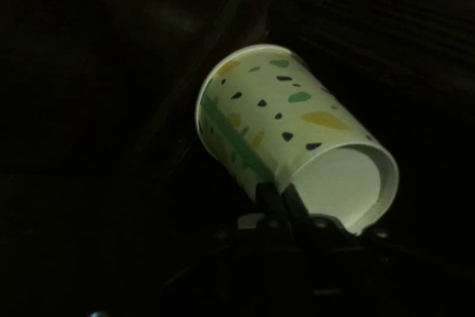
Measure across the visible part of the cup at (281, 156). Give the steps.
Real span ≈ 6.4 cm
Opposite edges: (245, 191), (339, 102)
Apparent span = √((339 − 245)² + (191 − 102)²) = 129 px
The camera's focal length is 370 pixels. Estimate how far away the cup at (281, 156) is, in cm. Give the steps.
Distance = focal length × real span ÷ apparent span = 370 × 6.4 ÷ 129 = 18.4 cm
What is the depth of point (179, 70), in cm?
25.3
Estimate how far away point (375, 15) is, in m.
0.185
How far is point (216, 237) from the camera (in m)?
0.117
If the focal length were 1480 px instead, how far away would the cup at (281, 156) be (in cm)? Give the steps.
Distance = focal length × real span ÷ apparent span = 1480 × 6.4 ÷ 129 = 73.4 cm
